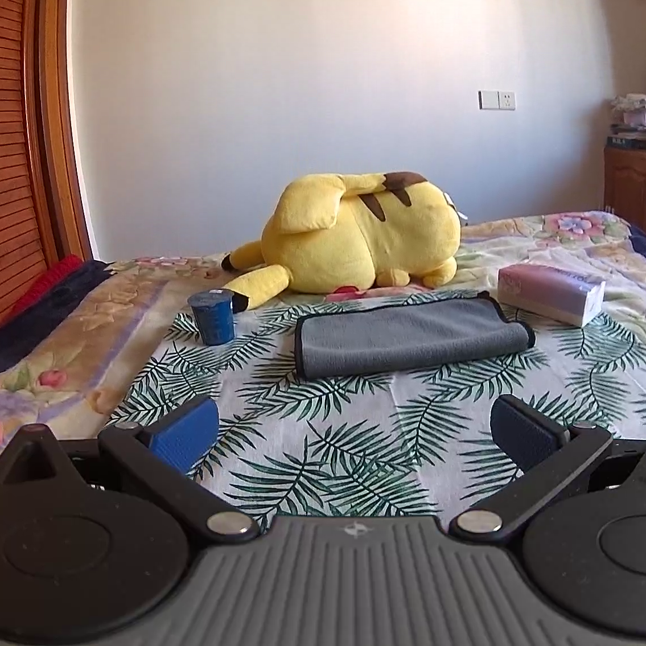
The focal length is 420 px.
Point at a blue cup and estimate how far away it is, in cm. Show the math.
Location: (212, 308)
Edge pixels: (210, 290), (211, 345)
Size in pixels = sqrt((211 - 210)**2 + (345 - 290)**2) = 55 px
Actual size ~ 7.6 cm
Distance from the camera = focal length * actual size / size in pixels = 420 * 7.6 / 55 = 58.0 cm
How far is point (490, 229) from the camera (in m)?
1.03
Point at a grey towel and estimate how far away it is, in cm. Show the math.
Location: (433, 333)
Edge pixels: (295, 350), (522, 322)
Size in pixels = sqrt((522 - 295)**2 + (350 - 322)**2) = 229 px
Actual size ~ 27.3 cm
Distance from the camera = focal length * actual size / size in pixels = 420 * 27.3 / 229 = 50.1 cm
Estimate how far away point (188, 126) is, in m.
1.55
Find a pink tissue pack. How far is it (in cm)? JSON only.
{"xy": [560, 295], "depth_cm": 54.3}
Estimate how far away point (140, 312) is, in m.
0.68
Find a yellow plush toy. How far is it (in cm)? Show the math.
Location: (332, 233)
Edge pixels: (333, 174), (346, 286)
Size in pixels = sqrt((346 - 333)**2 + (286 - 174)**2) = 113 px
Actual size ~ 20.7 cm
Distance from the camera = focal length * actual size / size in pixels = 420 * 20.7 / 113 = 76.9 cm
